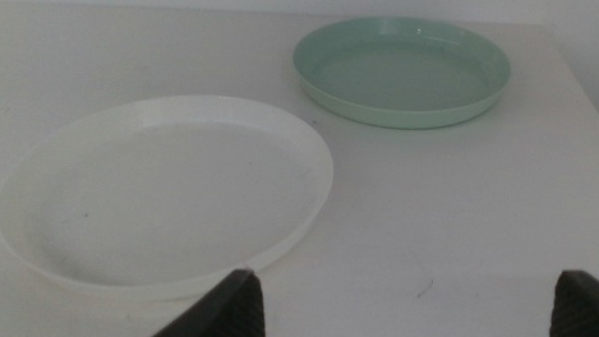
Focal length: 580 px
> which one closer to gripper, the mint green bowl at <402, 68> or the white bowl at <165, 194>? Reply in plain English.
Nearer: the white bowl
